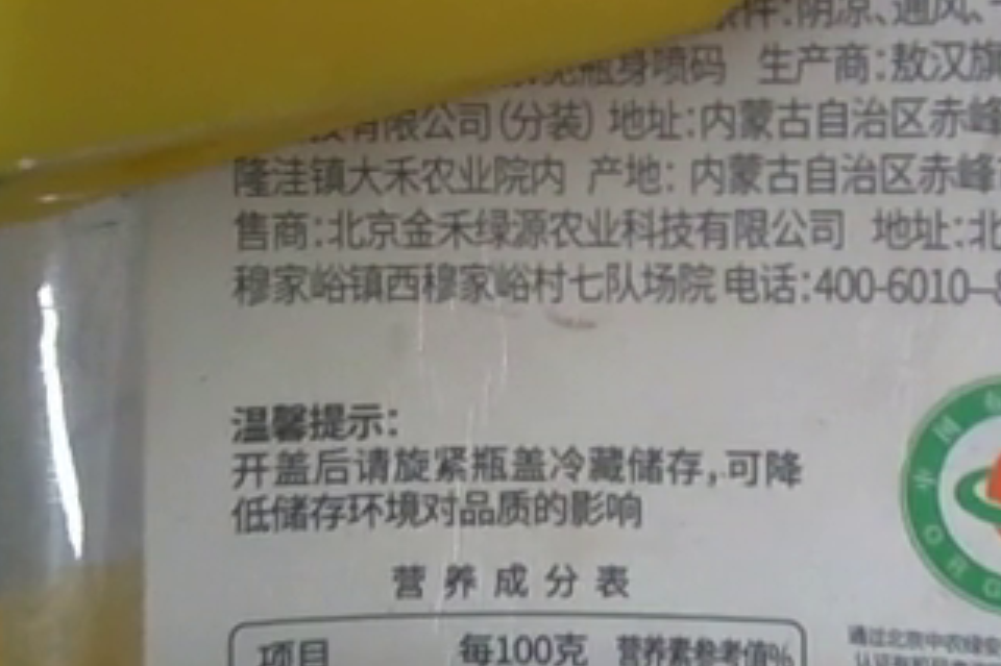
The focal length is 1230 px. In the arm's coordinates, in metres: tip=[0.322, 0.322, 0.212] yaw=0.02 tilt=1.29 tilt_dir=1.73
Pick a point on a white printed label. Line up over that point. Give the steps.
White printed label: pixel (711, 458)
Where the gripper would land: (690, 623)
Error right in the picture ≈ 0.014 m
Error up in the picture ≈ -0.005 m (as if seen from straight overhead; perspective puts the point's pixel above the landing spot)
Picture right, in the arm's axes = (cos(yaw), sin(yaw)) = (cos(0.02), sin(0.02)) = (1.000, 0.020)
Picture up, in the arm's axes = (-sin(yaw), cos(yaw)) = (-0.020, 1.000)
Move = error right × picture right + error up × picture up = 0.014 × (1.000, 0.020) + (-0.005) × (-0.020, 1.000) = (0.014, -0.005) m
Target = tip + move = (0.322, 0.322) + (0.014, -0.005) = (0.336, 0.317) m
Distance to move = √(0.014² + (-0.005)²) = 0.015 m
Lined up before the move (within 0.02 m)? 0.015 < 0.02, so yes
